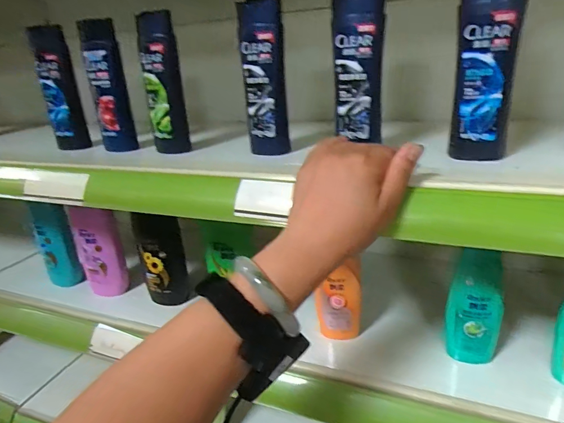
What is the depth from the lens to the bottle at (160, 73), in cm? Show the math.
Edge pixels: (152, 10), (173, 153)
Real size across the view ~ 19.1 cm
Size in the image = sqrt((173 - 152)**2 + (153 - 10)**2) = 145 px
Focal length ~ 390 px
Distance = focal length * real size / size in the image = 390 * 19.1 / 145 = 51.4 cm
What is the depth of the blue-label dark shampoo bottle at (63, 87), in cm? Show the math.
Edge pixels: (43, 24), (74, 150)
Real size across the view ~ 20.1 cm
Size in the image = sqrt((74 - 43)**2 + (150 - 24)**2) = 130 px
Distance = focal length * real size / size in the image = 390 * 20.1 / 130 = 60.3 cm
